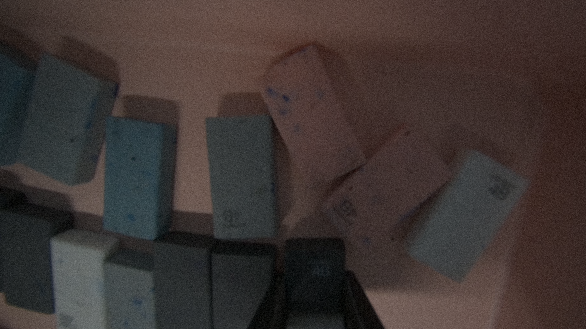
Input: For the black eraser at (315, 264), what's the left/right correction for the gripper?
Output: Right by 0.002 metres
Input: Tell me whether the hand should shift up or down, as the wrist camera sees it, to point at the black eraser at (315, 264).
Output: Up
